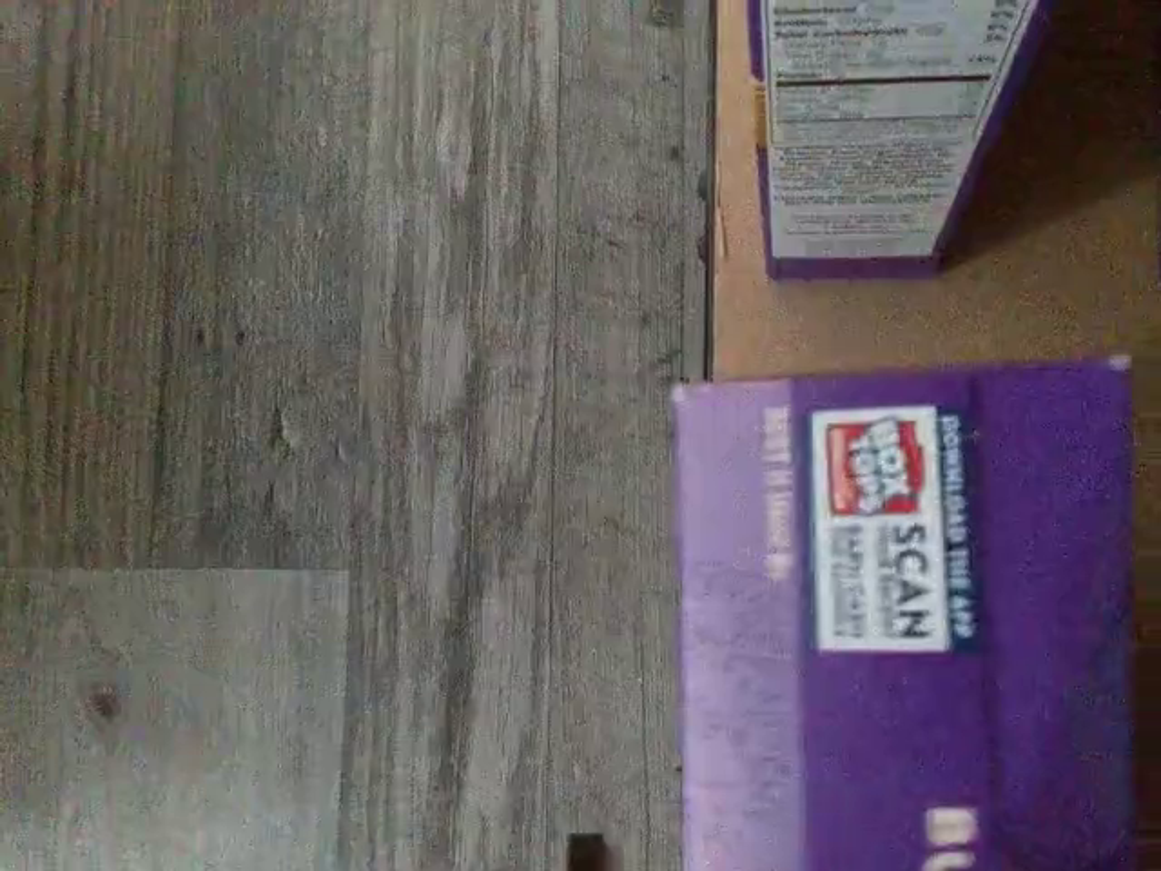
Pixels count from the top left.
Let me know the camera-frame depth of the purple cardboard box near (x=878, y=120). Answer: 209 millimeters.
